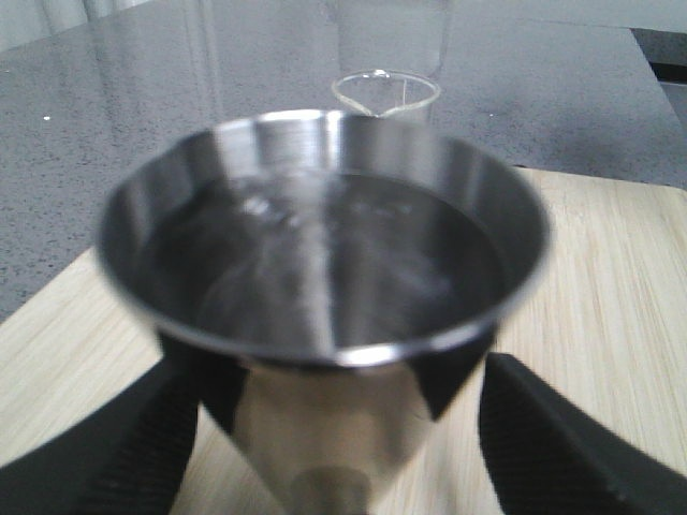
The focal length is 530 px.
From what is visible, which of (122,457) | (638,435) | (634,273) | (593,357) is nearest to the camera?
(122,457)

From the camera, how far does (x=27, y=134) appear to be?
1.241 feet

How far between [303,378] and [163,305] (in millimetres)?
37

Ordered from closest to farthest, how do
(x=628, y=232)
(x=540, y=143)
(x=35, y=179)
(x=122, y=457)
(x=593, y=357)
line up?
(x=122, y=457)
(x=593, y=357)
(x=628, y=232)
(x=35, y=179)
(x=540, y=143)

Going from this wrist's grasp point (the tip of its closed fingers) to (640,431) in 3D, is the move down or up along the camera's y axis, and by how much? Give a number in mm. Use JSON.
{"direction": "down", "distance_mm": 28}

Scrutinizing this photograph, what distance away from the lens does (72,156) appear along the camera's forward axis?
1.155ft

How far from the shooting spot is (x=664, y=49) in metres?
0.671

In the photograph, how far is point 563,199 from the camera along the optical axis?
0.285 m

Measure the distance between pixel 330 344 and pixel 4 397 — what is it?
12.8 centimetres

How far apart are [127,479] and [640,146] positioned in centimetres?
40.2

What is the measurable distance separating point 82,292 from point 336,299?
0.491 ft

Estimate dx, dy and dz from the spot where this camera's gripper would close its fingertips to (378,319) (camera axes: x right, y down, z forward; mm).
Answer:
(7, -16, -9)

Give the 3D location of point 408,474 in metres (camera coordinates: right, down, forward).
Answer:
(0.019, 0.069, 0.154)

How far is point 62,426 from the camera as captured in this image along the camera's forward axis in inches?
6.51

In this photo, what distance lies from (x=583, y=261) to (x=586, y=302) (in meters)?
0.029

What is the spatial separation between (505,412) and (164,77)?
0.461 metres

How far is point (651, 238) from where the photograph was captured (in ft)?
0.836

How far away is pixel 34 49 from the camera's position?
0.539 meters

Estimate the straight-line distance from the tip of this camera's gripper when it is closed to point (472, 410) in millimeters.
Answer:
74

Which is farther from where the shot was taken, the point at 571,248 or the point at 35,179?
the point at 35,179

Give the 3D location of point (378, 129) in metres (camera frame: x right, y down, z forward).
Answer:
(0.006, -0.018, 0.090)

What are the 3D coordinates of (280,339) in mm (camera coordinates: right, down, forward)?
(-12, 20, 104)

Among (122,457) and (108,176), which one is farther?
(108,176)

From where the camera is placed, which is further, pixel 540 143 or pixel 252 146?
pixel 540 143

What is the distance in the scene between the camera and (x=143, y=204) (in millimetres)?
73

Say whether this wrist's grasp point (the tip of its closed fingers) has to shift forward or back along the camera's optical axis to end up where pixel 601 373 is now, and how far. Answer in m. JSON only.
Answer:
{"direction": "forward", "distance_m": 0.070}

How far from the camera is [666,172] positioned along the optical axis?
351 millimetres
